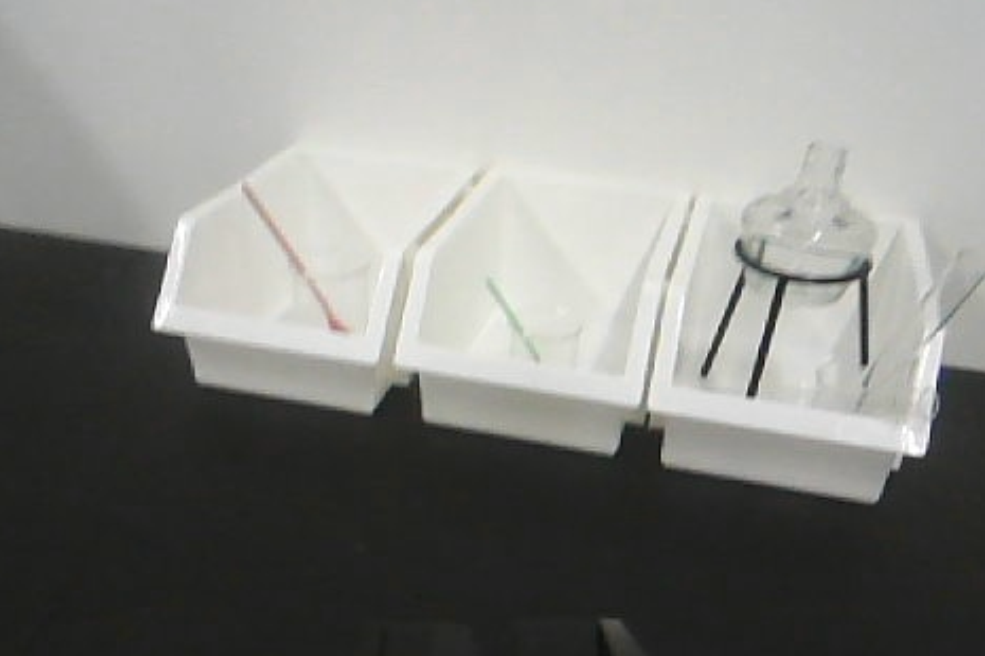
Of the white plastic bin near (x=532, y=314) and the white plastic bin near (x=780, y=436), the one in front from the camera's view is the white plastic bin near (x=780, y=436).
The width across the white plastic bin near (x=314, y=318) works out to 152 mm.
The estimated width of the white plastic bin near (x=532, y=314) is 149 mm.
